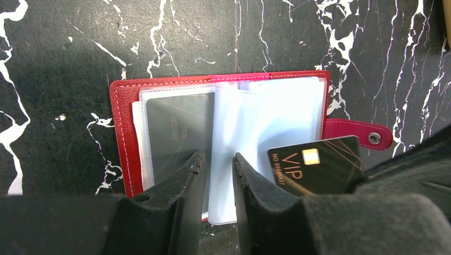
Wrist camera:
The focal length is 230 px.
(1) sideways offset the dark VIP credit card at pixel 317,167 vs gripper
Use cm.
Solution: 6.2 centimetres right.
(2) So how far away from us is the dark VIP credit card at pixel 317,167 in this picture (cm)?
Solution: 14.2 centimetres.
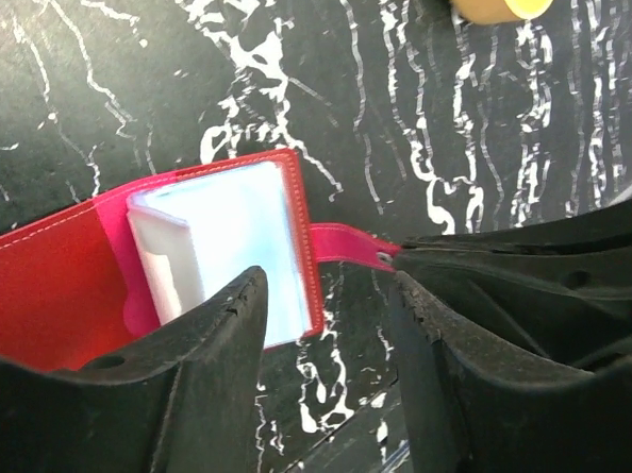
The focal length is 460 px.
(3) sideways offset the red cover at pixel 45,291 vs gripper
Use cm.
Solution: 11.3 centimetres left.
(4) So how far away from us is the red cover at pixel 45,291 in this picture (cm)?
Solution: 18.2 centimetres.
